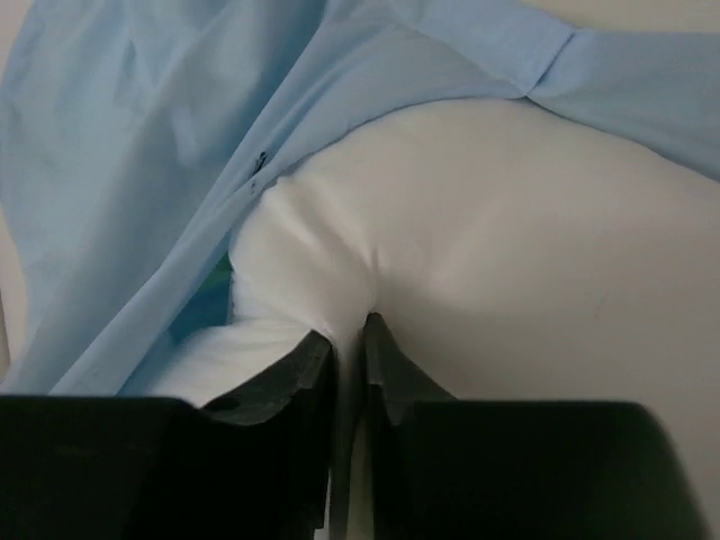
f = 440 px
(1) For the spot at pixel <25, 332> and the spot at pixel <322, 466>, how much farther from the camera is the first in cm? Return JSON.
Solution: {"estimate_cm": 45.6}
(2) Let me know the depth of the spot at pixel <135, 448>. Report lengths in cm. Return JSON.
Solution: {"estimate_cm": 3.1}
(3) Camera-to-spot at pixel <313, 363> range in cm? Return JSON.
Solution: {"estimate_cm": 9.8}
(4) How far is the spot at pixel <63, 486> from where the picture was taken in cm? Return JSON.
Solution: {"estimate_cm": 3.0}
(5) If I'm looking through this camera, how far away is the spot at pixel <649, 519> in cm? Return JSON.
Solution: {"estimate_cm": 2.8}
(6) Distance of the spot at pixel <282, 379> from the lens in cm? Return JSON.
Solution: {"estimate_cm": 8.9}
(7) Please determine how far apart the spot at pixel <135, 448> and the spot at pixel <63, 486> are. Report lengths in cm. Return JSON.
Solution: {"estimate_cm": 0.5}
